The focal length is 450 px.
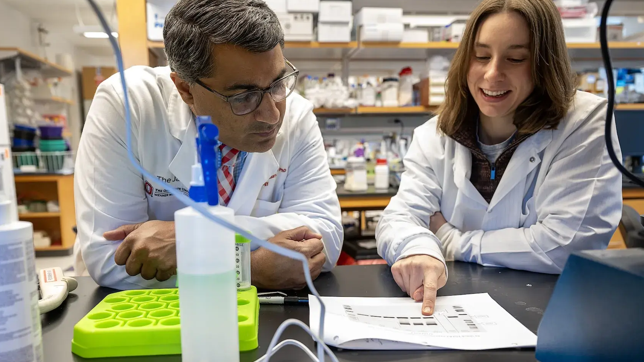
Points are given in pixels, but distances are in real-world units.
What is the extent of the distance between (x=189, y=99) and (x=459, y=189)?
0.78 metres

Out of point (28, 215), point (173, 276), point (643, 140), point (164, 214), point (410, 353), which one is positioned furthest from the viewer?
point (28, 215)

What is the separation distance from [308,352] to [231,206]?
623mm

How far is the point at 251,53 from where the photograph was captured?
0.90 meters

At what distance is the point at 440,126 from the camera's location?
1384mm

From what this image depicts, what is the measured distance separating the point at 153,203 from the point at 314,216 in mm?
403

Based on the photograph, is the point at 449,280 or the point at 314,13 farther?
the point at 314,13

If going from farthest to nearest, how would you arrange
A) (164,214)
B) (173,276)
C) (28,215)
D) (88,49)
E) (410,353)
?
1. (88,49)
2. (28,215)
3. (164,214)
4. (173,276)
5. (410,353)

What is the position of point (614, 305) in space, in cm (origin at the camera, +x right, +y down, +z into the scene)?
(29, 12, 46)

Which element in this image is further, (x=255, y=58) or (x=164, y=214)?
(x=164, y=214)

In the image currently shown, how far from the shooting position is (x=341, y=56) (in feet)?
11.1

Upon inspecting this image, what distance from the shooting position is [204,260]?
0.47 metres

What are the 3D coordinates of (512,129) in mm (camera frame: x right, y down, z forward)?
(552, -150, 1328)

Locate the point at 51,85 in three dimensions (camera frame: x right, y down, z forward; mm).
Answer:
(-3281, -1160, 5242)

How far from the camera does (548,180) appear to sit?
3.85ft

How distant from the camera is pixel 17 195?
3.93 m

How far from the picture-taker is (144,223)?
907 millimetres

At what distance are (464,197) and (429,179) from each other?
0.11 metres

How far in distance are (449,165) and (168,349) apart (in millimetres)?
990

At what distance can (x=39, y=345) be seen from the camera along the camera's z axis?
459mm

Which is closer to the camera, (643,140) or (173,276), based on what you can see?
(173,276)

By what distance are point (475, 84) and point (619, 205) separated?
1.50 ft

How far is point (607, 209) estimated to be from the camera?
3.67 feet
